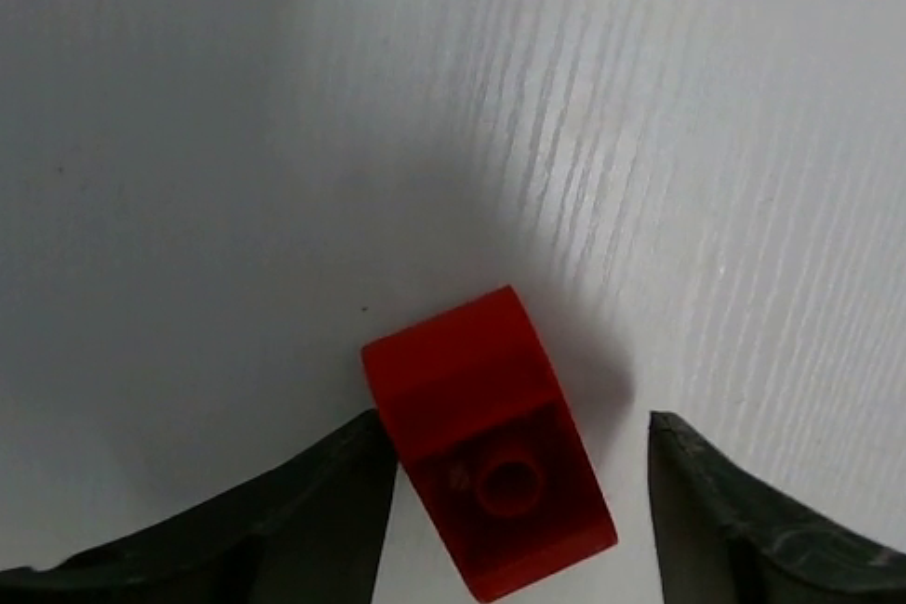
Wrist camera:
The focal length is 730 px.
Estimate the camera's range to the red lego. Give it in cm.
13.1
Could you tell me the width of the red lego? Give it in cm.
3.2
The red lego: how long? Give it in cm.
5.6
